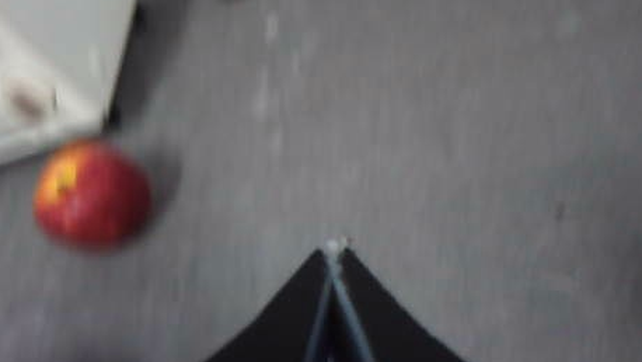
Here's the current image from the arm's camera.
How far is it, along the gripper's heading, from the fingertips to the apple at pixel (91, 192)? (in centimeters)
26.5 cm
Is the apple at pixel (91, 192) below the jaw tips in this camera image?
No
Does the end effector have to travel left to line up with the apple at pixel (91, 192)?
Yes
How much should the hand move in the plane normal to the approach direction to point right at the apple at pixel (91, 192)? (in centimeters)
Left: 16.0 cm; down: 11.1 cm
